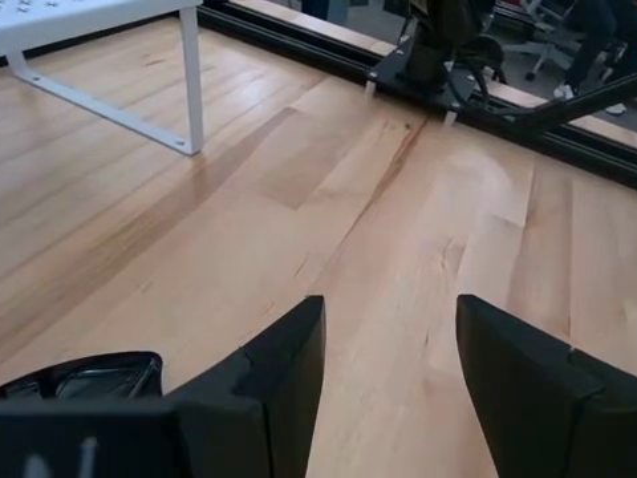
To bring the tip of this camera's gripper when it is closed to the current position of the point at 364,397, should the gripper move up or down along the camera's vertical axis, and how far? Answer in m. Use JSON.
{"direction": "down", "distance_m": 0.074}

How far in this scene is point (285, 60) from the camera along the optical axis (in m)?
0.60

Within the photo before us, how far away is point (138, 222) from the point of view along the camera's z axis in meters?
0.33

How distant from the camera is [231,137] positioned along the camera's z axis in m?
0.44

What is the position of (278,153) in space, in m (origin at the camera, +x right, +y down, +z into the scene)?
(-0.039, -0.084, 0.427)

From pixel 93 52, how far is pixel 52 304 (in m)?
0.38

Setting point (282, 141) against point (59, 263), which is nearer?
point (59, 263)

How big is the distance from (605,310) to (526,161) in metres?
0.23

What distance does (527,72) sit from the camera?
325.1 cm

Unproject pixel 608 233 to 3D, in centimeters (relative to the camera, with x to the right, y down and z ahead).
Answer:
(29.8, -0.6, 41.5)

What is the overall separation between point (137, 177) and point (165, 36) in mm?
314

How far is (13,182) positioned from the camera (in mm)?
346

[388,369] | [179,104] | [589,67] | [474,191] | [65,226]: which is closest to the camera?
[388,369]

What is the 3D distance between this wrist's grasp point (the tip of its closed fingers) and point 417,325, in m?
0.20

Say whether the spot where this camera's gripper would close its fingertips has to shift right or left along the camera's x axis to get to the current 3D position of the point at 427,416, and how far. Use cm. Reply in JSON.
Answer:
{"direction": "right", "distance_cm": 4.5}

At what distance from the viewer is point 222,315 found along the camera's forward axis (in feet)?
0.92

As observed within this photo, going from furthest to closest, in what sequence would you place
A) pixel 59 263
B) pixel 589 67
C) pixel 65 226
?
pixel 589 67
pixel 65 226
pixel 59 263

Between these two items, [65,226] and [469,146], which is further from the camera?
[469,146]

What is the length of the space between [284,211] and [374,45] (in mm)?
438

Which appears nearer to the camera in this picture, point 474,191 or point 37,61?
point 474,191

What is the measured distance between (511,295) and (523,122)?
288mm

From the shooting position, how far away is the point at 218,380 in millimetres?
66

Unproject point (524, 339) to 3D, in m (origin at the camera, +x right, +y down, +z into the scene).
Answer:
(0.037, 0.018, 0.074)

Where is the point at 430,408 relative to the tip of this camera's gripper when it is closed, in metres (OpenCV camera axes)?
(0.048, 0.082, 0.144)

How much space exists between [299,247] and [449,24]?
1.070 feet

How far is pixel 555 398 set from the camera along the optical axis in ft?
0.20

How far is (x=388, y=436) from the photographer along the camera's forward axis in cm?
23.6
